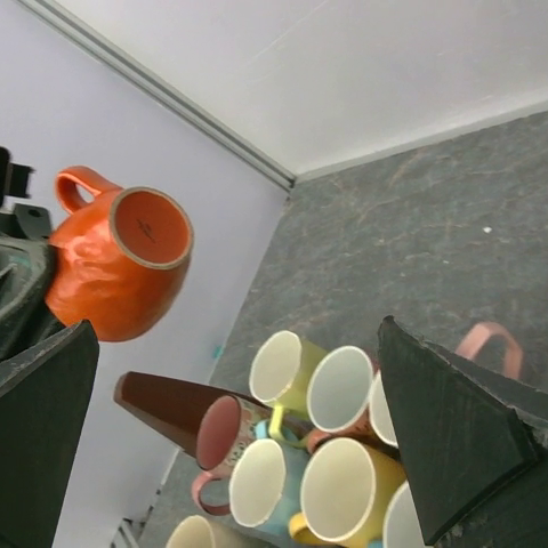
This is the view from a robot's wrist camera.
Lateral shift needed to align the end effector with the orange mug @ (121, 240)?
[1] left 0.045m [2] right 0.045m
[1] left 0.045m
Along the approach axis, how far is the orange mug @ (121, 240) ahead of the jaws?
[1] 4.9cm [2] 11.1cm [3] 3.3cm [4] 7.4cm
[1] 4.9cm
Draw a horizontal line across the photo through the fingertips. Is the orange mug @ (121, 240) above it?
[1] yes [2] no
[1] yes
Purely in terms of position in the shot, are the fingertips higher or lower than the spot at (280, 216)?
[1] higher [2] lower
[2] lower
